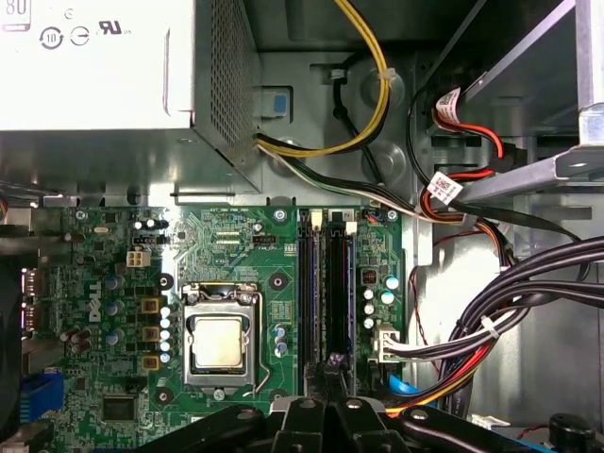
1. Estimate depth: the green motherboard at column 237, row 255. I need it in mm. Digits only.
246
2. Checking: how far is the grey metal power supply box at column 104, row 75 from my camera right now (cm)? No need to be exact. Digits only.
11
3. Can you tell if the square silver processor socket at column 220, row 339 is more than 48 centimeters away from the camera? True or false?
False.
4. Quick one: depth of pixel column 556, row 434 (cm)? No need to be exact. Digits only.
22
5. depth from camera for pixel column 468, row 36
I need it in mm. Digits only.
184
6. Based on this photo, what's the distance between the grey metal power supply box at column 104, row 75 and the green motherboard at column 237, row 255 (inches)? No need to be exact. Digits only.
6
